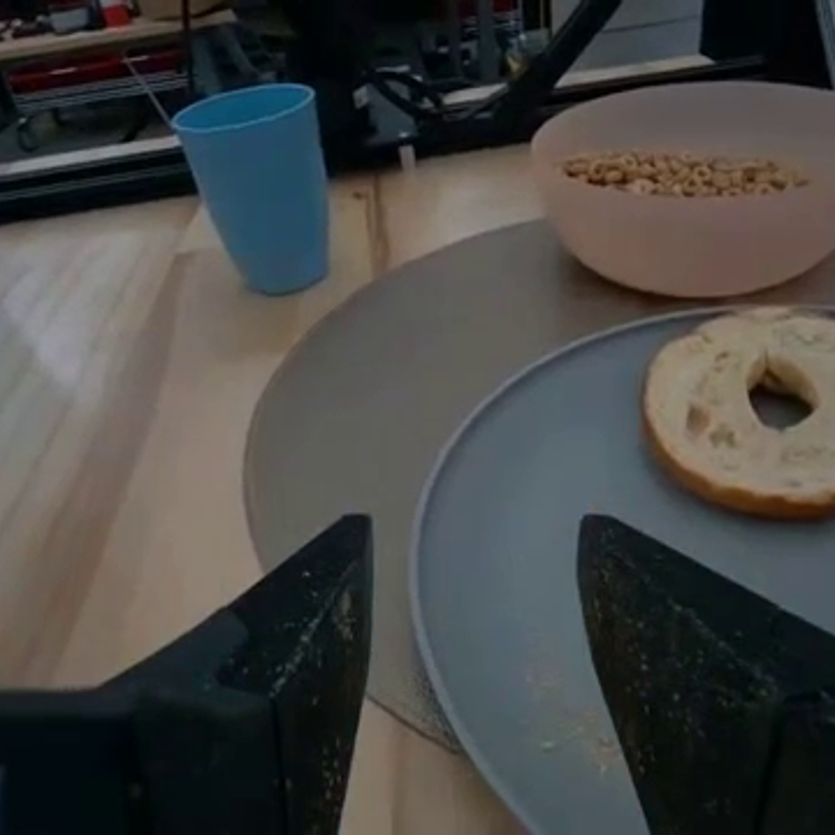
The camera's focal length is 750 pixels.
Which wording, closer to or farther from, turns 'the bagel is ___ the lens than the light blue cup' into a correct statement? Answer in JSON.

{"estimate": "closer to"}

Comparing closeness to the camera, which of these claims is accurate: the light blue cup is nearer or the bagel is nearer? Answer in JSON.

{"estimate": "the bagel is nearer"}

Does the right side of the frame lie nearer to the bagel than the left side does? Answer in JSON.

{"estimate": "yes"}

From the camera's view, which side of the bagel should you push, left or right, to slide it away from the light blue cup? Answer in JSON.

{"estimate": "left"}

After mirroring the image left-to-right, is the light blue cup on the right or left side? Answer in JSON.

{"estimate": "right"}

